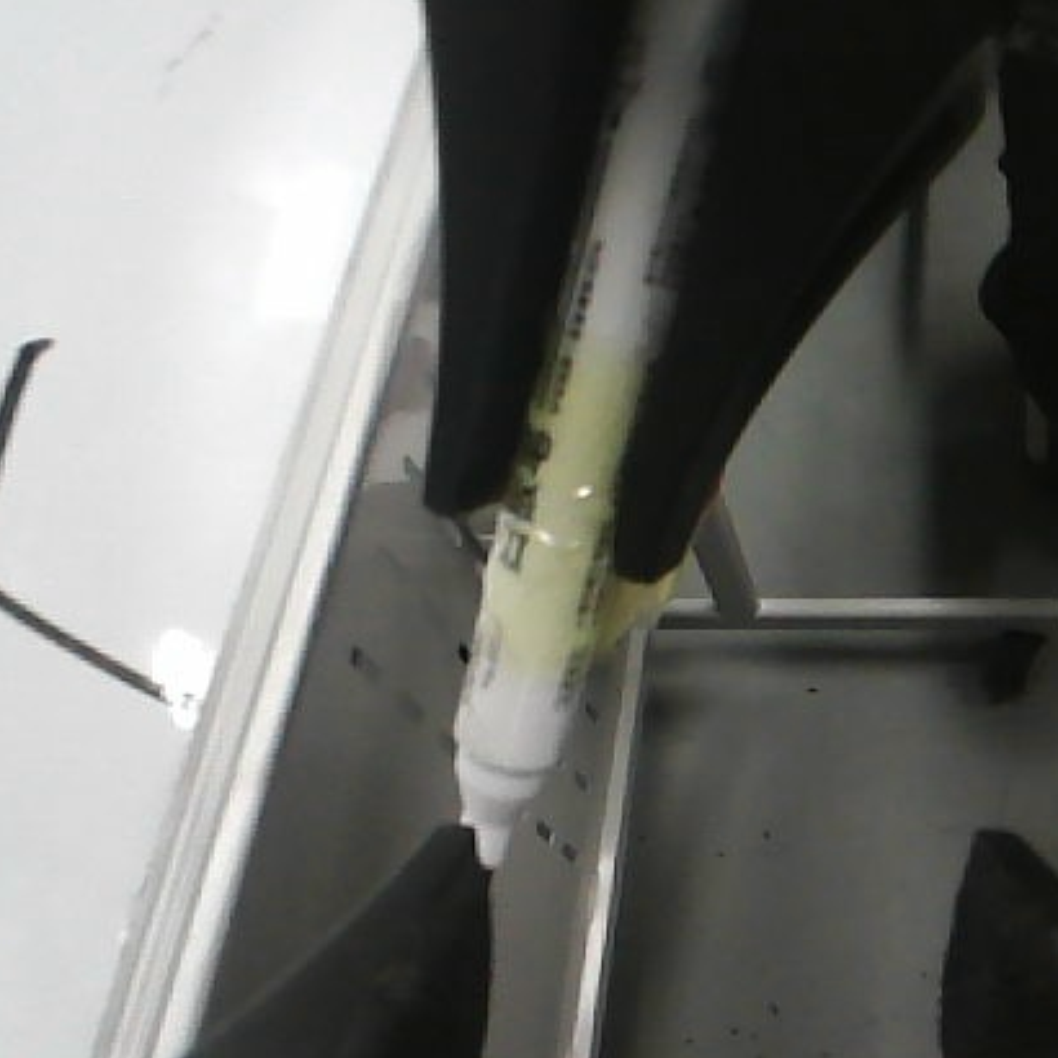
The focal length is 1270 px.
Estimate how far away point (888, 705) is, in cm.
116.8
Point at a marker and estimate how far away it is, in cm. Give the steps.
Pixel: (550, 556)
Opposite edges: (530, 410), (628, 432)
Size in pixels = √((628 - 530)² + (432 - 410)²) = 100 px
Real size ≈ 1.2 cm
Distance = focal length × real size / size in pixels = 1270 × 1.2 / 100 = 15.2 cm
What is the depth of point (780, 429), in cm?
132.2
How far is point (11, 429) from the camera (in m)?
0.294
